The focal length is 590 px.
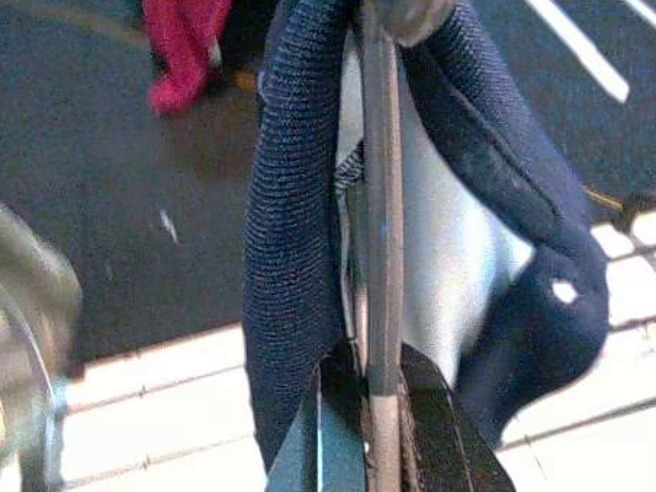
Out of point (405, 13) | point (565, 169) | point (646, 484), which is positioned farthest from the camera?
point (646, 484)

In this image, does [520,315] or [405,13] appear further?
[520,315]

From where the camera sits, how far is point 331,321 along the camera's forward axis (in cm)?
11.0

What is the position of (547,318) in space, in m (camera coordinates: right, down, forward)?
(0.049, 0.016, 0.132)

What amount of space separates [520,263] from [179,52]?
1324 mm

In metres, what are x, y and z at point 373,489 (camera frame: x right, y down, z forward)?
(0.006, 0.031, 0.073)

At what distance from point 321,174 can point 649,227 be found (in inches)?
42.24

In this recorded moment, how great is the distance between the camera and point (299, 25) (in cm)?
8.6

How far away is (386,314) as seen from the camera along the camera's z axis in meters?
0.085

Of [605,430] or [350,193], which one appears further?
[605,430]

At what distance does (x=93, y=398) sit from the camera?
0.921 metres

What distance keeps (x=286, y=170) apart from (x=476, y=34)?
4.5 cm

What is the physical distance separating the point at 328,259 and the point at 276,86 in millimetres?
31

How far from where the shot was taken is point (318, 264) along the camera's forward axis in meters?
0.104

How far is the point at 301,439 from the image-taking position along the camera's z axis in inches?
3.03

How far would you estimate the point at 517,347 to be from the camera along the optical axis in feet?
0.451

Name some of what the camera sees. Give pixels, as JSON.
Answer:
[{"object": "grey metal hanger", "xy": [382, 196]}]

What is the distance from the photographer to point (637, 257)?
0.982 metres
